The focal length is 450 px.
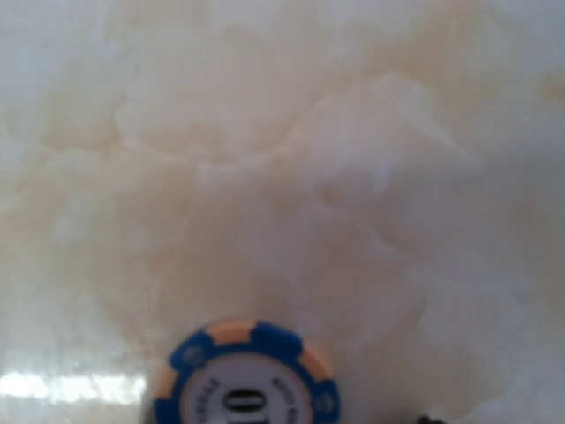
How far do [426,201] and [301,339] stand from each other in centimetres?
3.8

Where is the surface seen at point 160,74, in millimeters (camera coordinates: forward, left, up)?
(86, 24, 27)

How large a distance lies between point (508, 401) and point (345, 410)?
0.128ft

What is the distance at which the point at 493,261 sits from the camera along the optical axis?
9.0 centimetres

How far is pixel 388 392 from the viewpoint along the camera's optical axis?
0.305ft

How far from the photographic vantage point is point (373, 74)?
0.283 feet

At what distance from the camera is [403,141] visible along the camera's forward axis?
8.8 cm

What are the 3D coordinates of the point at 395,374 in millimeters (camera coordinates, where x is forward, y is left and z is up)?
(92, -25, -35)

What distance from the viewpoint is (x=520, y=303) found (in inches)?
3.58

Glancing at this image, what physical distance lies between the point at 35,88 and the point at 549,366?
0.130m

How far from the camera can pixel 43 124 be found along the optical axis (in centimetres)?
8.7

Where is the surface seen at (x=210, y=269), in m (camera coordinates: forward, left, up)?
(0.090, 0.014, -0.012)

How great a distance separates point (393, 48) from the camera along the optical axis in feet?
0.281

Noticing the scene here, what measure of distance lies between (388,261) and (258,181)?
3.1 cm

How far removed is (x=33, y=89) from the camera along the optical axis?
86 millimetres

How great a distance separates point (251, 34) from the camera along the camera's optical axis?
0.085 metres

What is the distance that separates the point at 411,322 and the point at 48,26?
99mm
